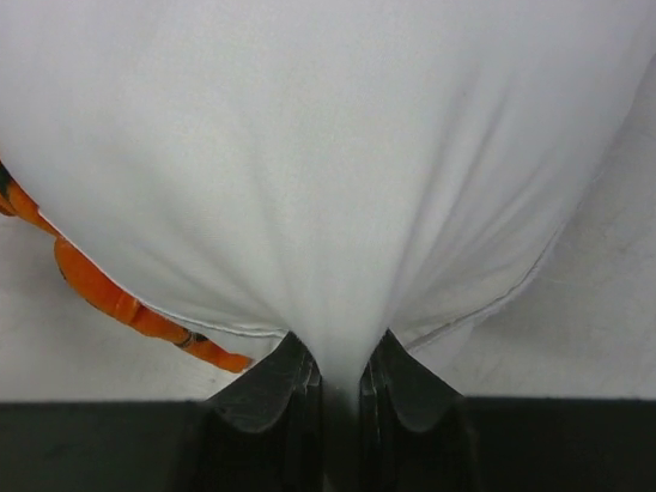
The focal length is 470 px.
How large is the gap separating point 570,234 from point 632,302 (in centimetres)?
6.2

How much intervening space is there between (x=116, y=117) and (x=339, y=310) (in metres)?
0.085

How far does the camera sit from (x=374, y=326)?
0.120 m

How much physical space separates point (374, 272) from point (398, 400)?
44 millimetres

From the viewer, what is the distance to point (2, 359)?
0.422 metres

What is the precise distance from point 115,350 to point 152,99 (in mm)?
322

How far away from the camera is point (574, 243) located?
32.9 centimetres

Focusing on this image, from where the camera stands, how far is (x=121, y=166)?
0.139 meters

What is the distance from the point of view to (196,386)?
379 mm

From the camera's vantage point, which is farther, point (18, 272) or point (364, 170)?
point (18, 272)

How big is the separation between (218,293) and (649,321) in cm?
30.8

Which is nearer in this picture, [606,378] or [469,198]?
[469,198]

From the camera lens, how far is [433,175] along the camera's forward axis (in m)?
0.125

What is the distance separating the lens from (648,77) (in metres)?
0.332

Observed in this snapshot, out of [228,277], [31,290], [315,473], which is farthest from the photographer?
[31,290]

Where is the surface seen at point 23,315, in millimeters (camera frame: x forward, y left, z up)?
(423, 271, -62)

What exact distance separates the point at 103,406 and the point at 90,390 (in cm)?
42.5

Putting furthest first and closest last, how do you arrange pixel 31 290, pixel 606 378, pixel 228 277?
pixel 31 290 > pixel 606 378 > pixel 228 277

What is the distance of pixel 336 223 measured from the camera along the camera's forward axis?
0.118m

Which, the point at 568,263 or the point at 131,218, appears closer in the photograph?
the point at 131,218

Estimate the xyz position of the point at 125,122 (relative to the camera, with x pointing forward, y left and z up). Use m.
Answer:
(0.136, 0.057, 0.035)

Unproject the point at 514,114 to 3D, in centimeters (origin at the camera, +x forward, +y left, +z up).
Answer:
(13.9, -5.5, 3.9)

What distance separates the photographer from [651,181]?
32.2 centimetres
